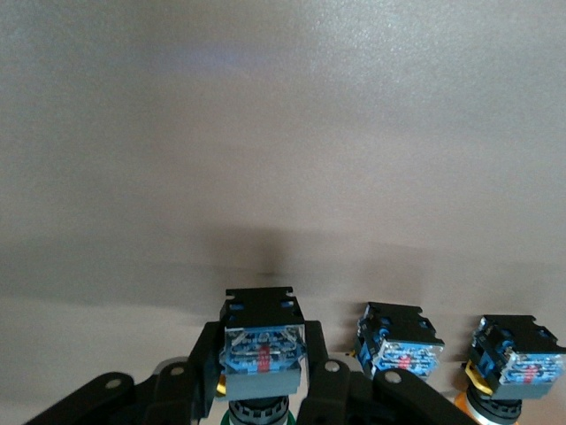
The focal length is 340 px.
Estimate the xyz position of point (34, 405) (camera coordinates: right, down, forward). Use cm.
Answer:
(-15.6, 11.9, 21.2)

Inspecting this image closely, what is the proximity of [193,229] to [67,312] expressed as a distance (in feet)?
0.28

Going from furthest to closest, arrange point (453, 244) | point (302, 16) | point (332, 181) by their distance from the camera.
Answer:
point (453, 244)
point (332, 181)
point (302, 16)

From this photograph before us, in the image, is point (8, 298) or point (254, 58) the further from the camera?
point (8, 298)

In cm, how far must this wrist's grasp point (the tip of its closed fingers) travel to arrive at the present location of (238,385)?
2.6

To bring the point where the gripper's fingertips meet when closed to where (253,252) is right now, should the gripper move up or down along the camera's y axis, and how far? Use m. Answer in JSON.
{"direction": "up", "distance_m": 0.040}

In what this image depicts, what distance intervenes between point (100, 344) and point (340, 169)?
165 mm

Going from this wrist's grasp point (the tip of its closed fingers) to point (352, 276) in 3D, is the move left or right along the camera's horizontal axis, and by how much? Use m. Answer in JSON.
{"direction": "right", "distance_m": 0.047}

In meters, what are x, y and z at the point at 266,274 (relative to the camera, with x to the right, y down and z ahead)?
(-0.010, 0.031, 0.178)

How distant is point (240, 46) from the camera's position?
5.01 inches

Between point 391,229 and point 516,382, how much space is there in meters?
0.12

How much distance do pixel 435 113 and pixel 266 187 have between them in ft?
0.26

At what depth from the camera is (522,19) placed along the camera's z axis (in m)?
0.13

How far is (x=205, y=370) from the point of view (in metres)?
0.12

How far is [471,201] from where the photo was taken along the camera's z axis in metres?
0.17

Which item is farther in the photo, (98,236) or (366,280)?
(366,280)

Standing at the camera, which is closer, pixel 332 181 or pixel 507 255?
pixel 332 181

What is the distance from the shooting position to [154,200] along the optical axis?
0.15m

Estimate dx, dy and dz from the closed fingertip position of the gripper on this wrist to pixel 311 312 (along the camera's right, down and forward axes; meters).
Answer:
(0.026, -0.004, 0.029)

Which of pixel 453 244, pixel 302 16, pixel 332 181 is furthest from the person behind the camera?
pixel 453 244

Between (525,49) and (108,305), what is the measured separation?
22.5 cm

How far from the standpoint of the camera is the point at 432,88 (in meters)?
0.14

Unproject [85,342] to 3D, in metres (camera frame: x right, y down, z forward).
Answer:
(-0.113, 0.072, 0.191)

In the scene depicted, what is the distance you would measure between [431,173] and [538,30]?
0.07 meters

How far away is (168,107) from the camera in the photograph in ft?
0.45

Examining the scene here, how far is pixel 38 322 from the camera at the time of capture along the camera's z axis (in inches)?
7.18

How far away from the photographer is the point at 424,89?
0.457 feet
